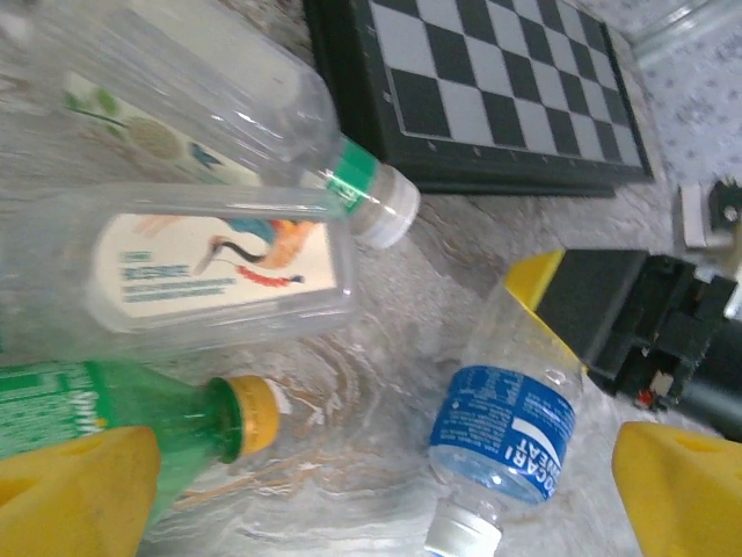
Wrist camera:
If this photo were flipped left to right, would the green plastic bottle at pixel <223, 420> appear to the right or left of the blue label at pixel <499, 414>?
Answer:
right
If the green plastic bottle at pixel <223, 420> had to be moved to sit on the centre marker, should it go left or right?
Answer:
right
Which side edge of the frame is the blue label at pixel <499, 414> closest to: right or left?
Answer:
right
